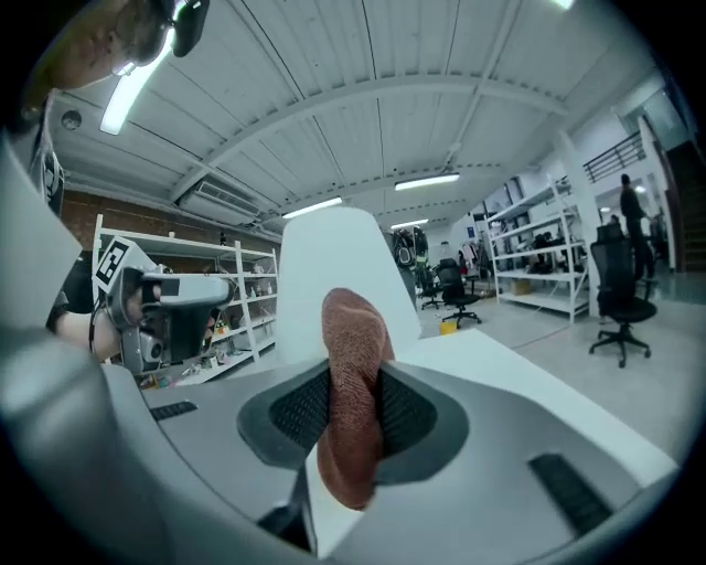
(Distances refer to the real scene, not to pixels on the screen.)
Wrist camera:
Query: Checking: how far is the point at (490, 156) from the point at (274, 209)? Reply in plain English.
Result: The point at (490, 156) and the point at (274, 209) are 14.1 ft apart.
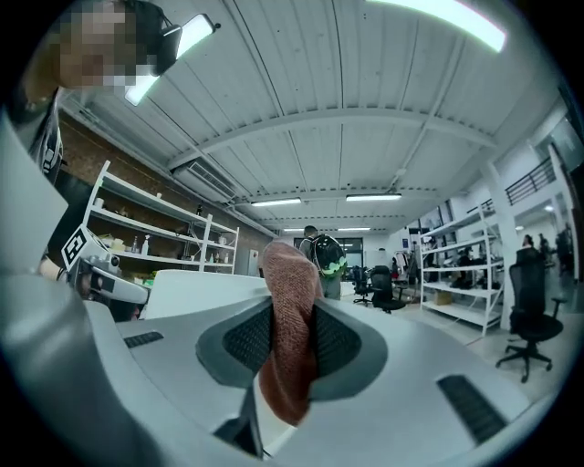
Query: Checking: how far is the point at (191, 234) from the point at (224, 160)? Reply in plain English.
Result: The point at (191, 234) and the point at (224, 160) are 5.5 ft apart.
